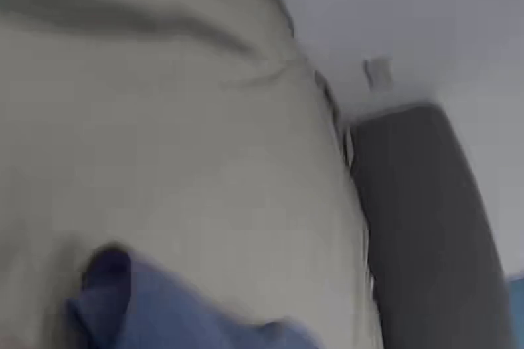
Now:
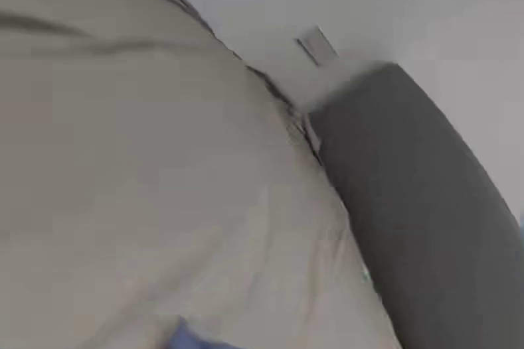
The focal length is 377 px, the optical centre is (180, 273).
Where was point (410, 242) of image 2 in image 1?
[412, 270]
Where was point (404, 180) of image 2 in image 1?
[420, 214]
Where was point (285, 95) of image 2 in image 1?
[334, 104]
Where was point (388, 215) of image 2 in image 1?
[399, 241]
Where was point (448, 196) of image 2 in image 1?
[455, 240]
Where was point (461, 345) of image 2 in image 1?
out of view
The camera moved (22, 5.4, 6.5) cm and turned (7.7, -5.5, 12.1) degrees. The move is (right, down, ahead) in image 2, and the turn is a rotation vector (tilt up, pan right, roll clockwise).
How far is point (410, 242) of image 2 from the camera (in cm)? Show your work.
Match in image 1: (412, 270)
Lens distortion: too large to triangulate
Depth: about 106.3 cm
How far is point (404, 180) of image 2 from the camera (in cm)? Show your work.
Match in image 1: (420, 214)
Lens distortion: too large to triangulate
Depth: about 112.8 cm
